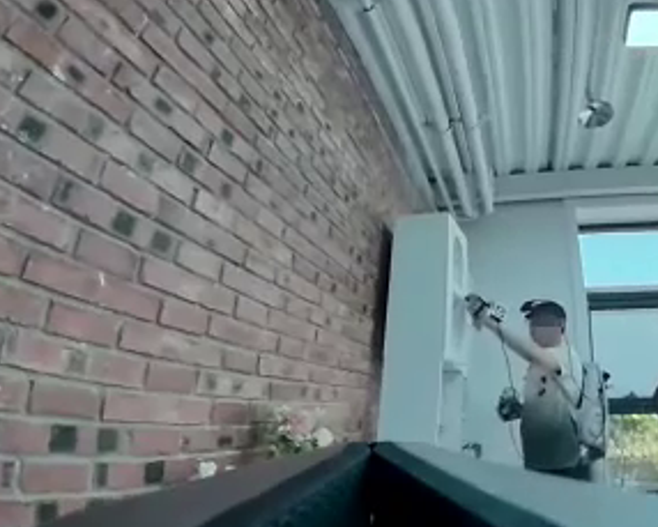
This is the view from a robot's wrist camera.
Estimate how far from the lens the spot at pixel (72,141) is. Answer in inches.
Approximately 18.0 inches.
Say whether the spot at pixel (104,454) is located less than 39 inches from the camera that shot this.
Yes.
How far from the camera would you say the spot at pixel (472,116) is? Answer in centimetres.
Approximately 166.1 centimetres.
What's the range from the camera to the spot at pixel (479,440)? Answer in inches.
Approximately 75.4 inches.
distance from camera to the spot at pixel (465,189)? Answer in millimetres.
Approximately 2320 millimetres.
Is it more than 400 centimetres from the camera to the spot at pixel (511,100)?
No.
